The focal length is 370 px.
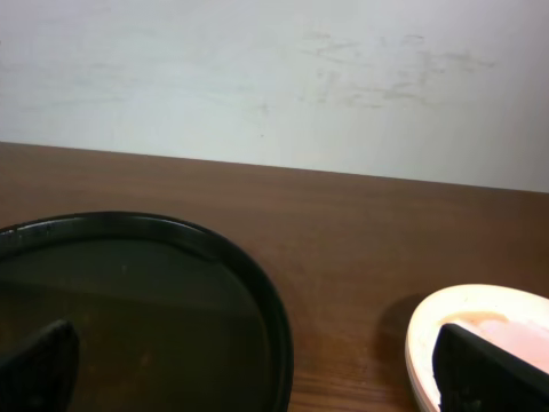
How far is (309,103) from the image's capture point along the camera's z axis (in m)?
0.584

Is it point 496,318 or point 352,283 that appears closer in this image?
point 496,318

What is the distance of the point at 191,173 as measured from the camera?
592mm

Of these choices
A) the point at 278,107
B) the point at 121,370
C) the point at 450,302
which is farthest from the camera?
the point at 278,107

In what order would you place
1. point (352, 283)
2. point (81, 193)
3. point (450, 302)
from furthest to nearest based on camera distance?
point (81, 193), point (352, 283), point (450, 302)

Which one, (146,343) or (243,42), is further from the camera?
(243,42)

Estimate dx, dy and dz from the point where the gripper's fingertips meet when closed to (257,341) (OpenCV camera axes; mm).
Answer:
(-9, 78, 212)

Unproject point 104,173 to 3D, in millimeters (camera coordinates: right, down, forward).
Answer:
(-269, -52, 572)

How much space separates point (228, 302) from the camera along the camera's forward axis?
344mm

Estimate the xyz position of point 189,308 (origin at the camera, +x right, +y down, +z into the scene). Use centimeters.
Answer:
(-7.7, 9.3, 33.3)

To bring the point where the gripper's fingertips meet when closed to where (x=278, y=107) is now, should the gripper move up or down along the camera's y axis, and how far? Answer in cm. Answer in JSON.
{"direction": "up", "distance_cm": 19.2}

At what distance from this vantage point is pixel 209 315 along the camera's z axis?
1.075 ft

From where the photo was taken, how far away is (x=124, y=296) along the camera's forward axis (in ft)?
1.111

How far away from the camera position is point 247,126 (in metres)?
0.609

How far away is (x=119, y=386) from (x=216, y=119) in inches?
17.37

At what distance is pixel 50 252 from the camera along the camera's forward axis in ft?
1.264

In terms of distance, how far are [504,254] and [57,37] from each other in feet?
2.308

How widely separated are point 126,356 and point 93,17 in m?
0.510

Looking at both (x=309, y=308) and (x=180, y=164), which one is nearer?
(x=309, y=308)

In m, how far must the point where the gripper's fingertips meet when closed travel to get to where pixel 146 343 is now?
0.236

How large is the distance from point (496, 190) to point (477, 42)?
0.745 ft

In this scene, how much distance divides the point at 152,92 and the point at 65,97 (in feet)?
0.517

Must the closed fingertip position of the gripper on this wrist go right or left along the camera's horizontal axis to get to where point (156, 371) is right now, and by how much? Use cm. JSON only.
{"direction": "left", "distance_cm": 8.4}

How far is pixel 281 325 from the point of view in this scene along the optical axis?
300 millimetres

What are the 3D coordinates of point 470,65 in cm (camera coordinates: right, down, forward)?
(27.9, -20.0, 54.1)

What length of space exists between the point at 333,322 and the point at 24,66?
0.630m

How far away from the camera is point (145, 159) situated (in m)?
0.627
